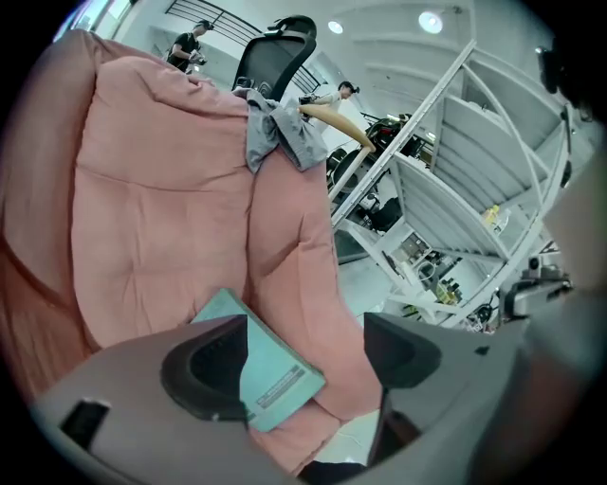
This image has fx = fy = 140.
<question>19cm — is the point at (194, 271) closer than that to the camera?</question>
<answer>No</answer>
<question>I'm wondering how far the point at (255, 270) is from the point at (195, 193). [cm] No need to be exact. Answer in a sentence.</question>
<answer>distance from the point at (195, 193) to the point at (255, 270) is roughly 21cm</answer>
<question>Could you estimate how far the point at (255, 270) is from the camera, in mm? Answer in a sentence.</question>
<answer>The depth of the point at (255, 270) is 330mm.</answer>
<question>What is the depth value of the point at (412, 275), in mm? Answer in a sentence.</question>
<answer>Seen from the camera, the point at (412, 275) lies at a depth of 621mm.</answer>
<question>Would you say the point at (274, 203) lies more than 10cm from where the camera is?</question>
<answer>Yes</answer>
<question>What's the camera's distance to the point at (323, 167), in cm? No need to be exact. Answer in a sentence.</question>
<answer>In this image, the depth of the point at (323, 167) is roughly 33cm.</answer>
